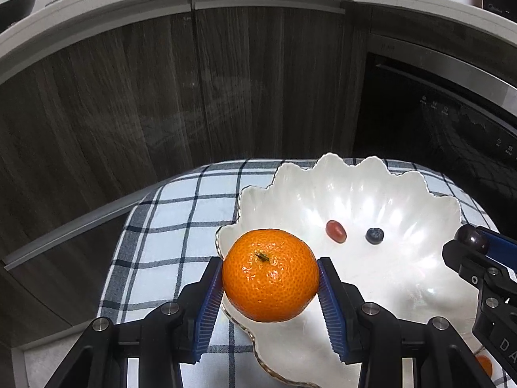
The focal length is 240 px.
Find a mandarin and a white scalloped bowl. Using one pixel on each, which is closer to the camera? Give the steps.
Mandarin: at (269, 267), depth ≈ 9.6 cm
White scalloped bowl: at (401, 273), depth ≈ 24.3 cm
Comparison: 9.6 < 24.3
Closer to the camera: mandarin
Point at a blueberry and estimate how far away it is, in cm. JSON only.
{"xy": [374, 235], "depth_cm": 27.1}
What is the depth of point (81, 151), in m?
0.319
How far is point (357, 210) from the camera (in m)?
0.303
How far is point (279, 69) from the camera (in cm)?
44.5
